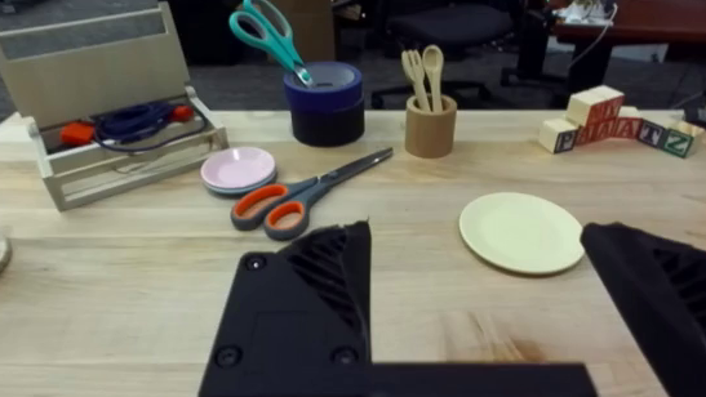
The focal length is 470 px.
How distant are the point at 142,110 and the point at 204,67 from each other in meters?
2.775

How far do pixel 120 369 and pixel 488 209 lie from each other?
34.9cm

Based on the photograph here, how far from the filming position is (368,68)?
300.7 cm

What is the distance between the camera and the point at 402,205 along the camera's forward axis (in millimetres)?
484

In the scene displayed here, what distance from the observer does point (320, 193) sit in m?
0.496

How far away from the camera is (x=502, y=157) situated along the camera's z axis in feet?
1.824

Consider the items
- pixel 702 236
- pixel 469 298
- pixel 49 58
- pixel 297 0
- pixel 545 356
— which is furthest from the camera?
pixel 297 0

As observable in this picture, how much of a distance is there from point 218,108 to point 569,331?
256.2cm

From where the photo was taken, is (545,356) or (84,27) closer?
(545,356)

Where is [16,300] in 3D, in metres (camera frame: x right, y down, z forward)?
(-0.275, 0.084, 0.394)

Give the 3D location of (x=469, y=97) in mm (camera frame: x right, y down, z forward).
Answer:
(648, -564, 2594)

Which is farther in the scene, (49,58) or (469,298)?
(49,58)

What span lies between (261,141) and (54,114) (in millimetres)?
228

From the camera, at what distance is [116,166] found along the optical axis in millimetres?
534

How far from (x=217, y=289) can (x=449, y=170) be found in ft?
0.933

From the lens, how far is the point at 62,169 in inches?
19.98

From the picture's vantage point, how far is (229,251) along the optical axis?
435 mm

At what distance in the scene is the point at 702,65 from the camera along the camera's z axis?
2800 mm

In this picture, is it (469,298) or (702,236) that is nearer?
(469,298)

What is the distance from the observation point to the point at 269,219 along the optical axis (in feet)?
1.482

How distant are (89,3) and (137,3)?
337mm

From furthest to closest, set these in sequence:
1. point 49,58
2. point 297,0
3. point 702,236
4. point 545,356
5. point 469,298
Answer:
1. point 297,0
2. point 49,58
3. point 702,236
4. point 469,298
5. point 545,356

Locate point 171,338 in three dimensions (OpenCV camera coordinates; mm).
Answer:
(-137, 105, 359)
